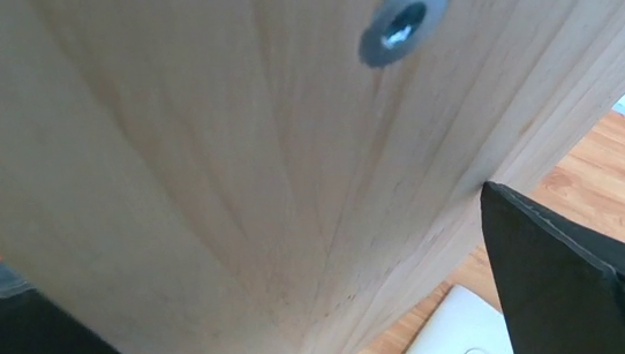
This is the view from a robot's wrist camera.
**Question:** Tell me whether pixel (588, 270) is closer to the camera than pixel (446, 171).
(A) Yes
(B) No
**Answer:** (A) Yes

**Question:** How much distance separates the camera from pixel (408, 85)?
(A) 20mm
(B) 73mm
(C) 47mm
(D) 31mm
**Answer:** (B) 73mm

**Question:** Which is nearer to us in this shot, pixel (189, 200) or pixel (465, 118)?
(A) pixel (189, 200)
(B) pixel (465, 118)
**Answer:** (A) pixel (189, 200)

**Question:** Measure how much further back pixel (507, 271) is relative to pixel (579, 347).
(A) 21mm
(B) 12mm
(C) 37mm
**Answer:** (C) 37mm

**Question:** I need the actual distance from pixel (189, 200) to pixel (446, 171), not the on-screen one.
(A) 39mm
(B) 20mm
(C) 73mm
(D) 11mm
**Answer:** (C) 73mm

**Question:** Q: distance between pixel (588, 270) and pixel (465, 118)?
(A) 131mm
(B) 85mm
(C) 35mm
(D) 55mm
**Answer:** (C) 35mm

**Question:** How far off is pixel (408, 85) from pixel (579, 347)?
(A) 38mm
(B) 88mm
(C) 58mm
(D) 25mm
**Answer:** (C) 58mm

